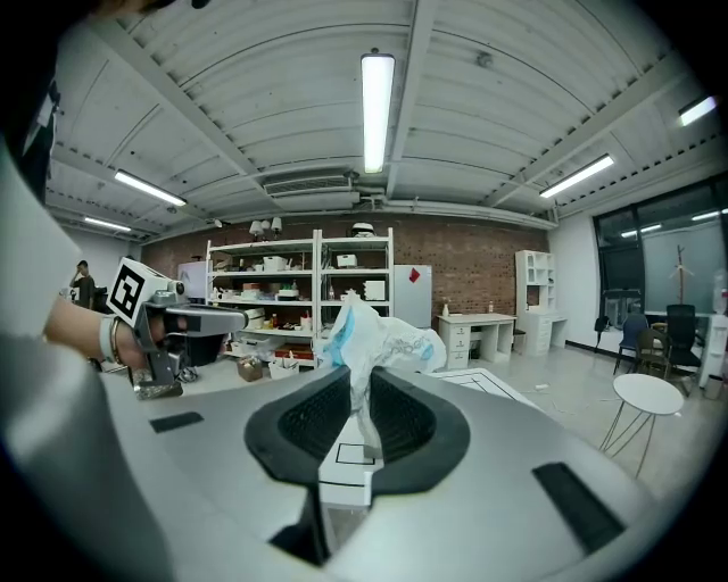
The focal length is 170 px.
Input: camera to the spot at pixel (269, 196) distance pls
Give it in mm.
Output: 2291 mm.
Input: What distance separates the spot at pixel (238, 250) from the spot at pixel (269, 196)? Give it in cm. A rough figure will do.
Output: 109 cm.
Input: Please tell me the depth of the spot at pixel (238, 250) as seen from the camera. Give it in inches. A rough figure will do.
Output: 101 in.
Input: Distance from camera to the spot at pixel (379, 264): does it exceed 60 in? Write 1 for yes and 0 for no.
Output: 1
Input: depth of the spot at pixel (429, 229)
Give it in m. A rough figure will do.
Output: 2.88 m.
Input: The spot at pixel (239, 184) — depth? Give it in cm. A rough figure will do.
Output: 227 cm.
